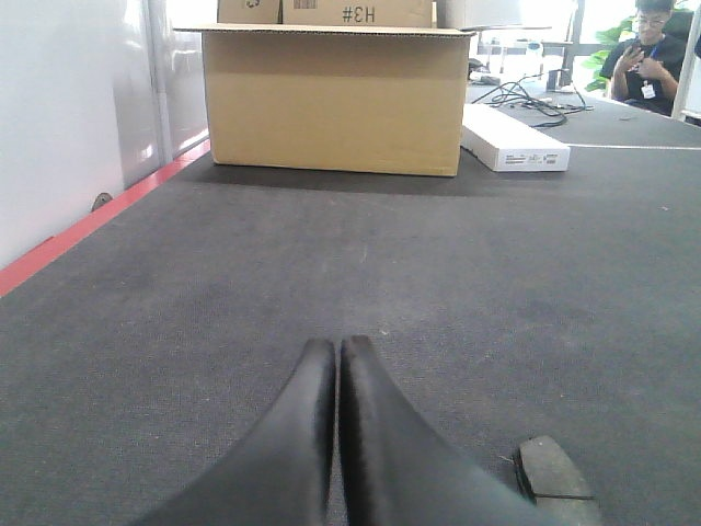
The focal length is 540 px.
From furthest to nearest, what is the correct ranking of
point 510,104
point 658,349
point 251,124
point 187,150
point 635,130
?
point 510,104 > point 635,130 > point 187,150 > point 251,124 > point 658,349

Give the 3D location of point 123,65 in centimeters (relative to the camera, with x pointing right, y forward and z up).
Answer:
(-35.3, 90.7, 29.0)

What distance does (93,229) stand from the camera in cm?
70.5

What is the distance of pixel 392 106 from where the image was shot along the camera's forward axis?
93.6 centimetres

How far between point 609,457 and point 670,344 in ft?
0.571

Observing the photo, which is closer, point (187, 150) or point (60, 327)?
point (60, 327)

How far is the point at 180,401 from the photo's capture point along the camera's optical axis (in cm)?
39.0

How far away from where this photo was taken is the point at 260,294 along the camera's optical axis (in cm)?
54.3

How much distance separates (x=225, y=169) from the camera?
3.293 feet

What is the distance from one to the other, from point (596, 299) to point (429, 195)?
0.370 metres

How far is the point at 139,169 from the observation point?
974mm

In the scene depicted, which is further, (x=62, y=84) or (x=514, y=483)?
(x=62, y=84)

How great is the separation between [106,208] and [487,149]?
695 mm

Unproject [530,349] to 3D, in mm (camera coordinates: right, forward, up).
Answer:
(164, 456, -92)

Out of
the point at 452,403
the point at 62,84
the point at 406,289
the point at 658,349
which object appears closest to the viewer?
the point at 452,403

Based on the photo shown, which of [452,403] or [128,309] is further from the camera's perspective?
[128,309]

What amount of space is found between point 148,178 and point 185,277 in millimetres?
430

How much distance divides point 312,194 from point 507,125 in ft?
1.851

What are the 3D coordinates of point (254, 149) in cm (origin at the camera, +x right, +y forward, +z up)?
(-14.9, 99.9, 16.6)

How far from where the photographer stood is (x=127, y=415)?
1.234ft

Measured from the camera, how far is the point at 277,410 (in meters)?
0.091

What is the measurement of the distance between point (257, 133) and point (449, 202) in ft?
1.238

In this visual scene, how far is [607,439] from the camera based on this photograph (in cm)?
35.8
